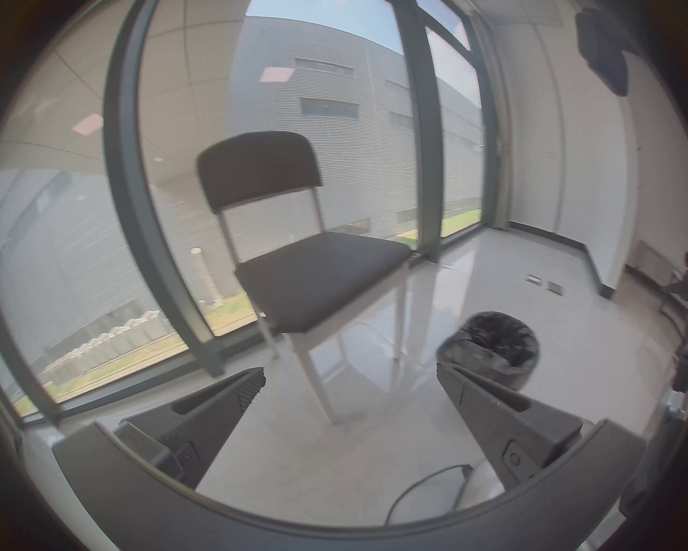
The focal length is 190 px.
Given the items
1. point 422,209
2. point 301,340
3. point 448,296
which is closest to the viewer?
point 301,340

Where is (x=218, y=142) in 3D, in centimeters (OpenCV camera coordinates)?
(-33.9, -36.1, 37.7)

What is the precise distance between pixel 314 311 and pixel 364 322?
0.619 metres

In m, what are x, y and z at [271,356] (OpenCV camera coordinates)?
(-0.303, 0.340, 0.718)

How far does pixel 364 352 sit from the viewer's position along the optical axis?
0.706m

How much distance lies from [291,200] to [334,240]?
34.2cm

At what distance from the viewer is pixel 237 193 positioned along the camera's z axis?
44.8 cm

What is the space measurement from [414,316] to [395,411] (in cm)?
46.3

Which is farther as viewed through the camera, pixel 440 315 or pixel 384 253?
pixel 440 315

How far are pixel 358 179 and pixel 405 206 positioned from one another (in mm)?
432

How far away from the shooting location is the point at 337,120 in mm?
729

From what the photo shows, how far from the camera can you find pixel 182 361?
62.0 cm

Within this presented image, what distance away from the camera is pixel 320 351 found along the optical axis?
0.736 m

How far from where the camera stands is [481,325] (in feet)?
1.543

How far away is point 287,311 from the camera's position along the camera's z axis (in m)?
0.277

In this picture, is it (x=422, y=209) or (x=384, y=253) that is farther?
(x=422, y=209)

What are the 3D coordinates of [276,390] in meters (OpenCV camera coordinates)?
(-0.241, 0.410, 0.578)

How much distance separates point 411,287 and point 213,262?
40.17 inches

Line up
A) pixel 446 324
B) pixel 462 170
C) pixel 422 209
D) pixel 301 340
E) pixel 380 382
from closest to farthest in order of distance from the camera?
pixel 301 340 → pixel 380 382 → pixel 446 324 → pixel 422 209 → pixel 462 170

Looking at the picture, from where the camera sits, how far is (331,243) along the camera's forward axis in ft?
1.750

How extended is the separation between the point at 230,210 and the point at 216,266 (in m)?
0.234

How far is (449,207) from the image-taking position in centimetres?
150.1

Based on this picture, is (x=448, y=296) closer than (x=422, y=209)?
Yes
